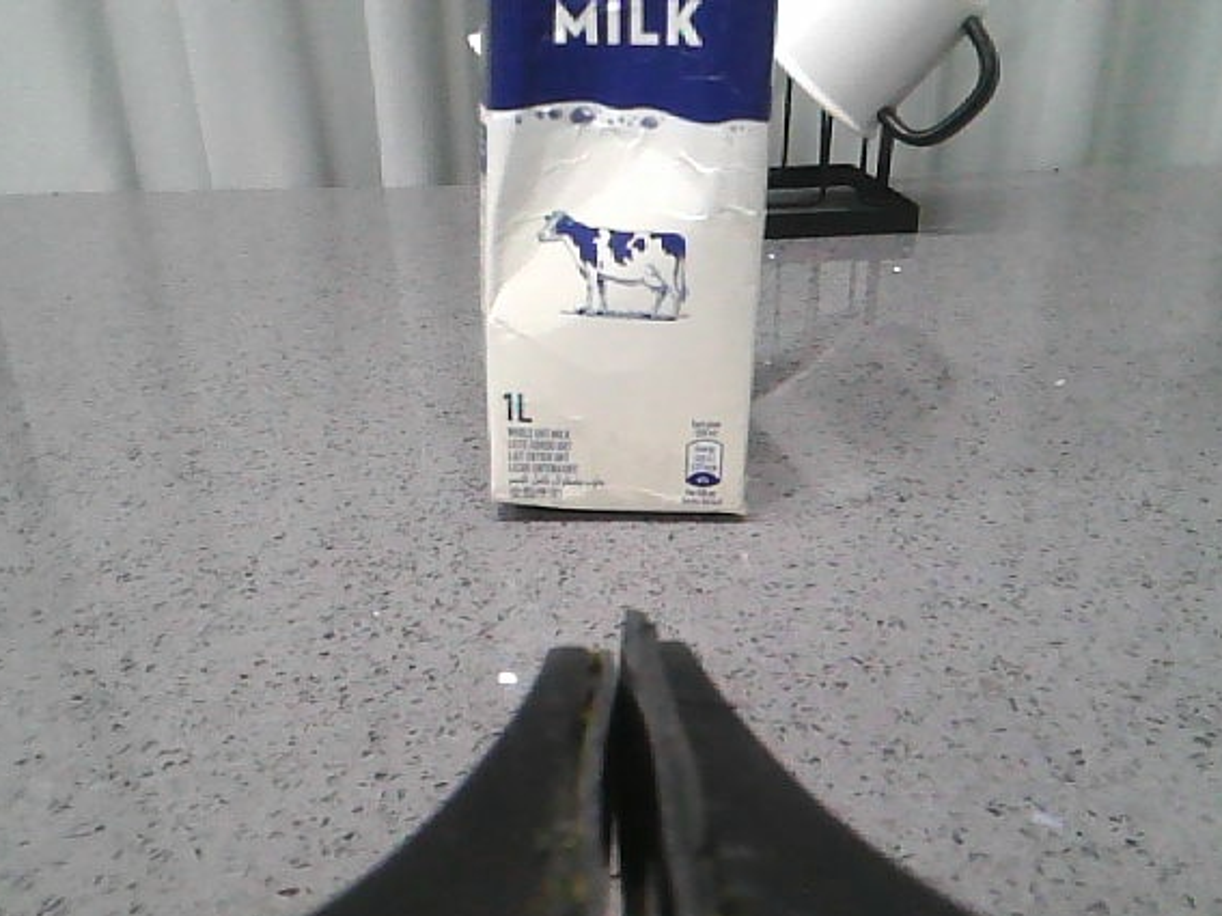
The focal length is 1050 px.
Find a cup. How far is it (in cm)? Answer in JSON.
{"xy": [856, 54], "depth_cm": 52.2}
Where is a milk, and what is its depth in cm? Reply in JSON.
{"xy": [626, 106], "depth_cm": 25.7}
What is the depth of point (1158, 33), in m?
0.725
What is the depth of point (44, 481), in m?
0.337
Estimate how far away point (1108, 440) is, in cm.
34.7
